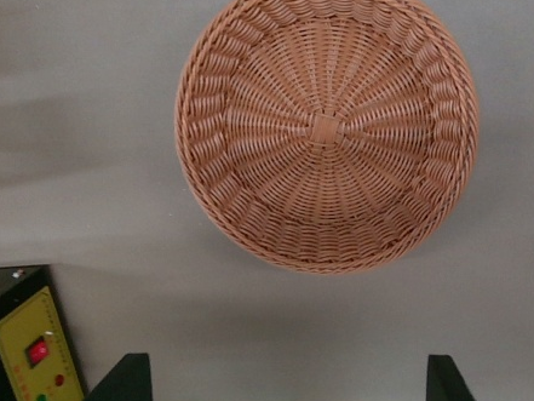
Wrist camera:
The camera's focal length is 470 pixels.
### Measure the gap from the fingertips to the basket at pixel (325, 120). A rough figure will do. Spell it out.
thirty-six centimetres

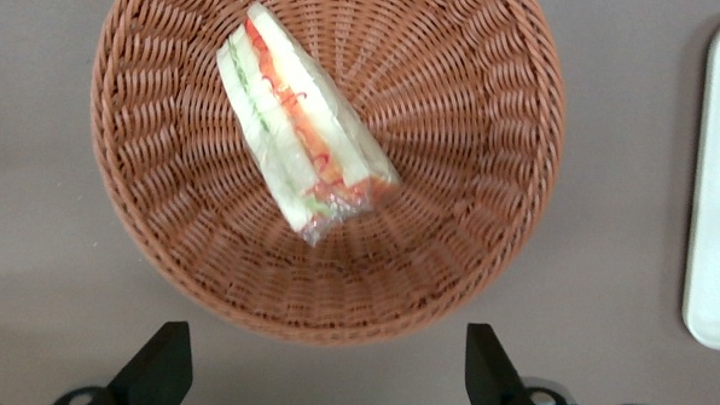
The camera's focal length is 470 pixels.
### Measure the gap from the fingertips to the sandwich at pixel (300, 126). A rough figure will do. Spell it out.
eleven centimetres

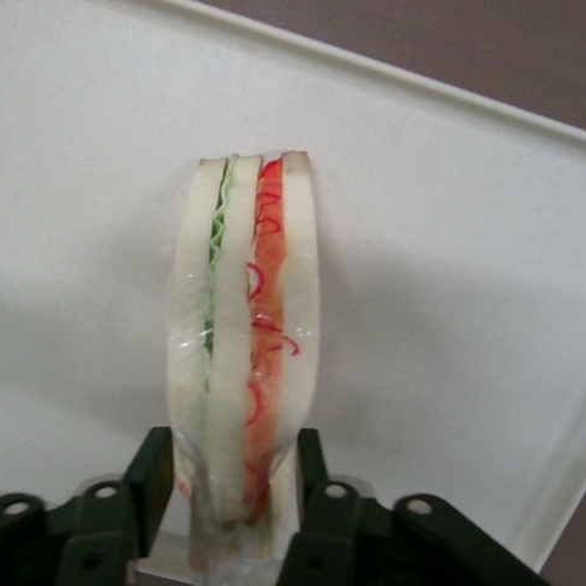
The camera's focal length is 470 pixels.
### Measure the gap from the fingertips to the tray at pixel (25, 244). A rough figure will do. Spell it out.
thirteen centimetres

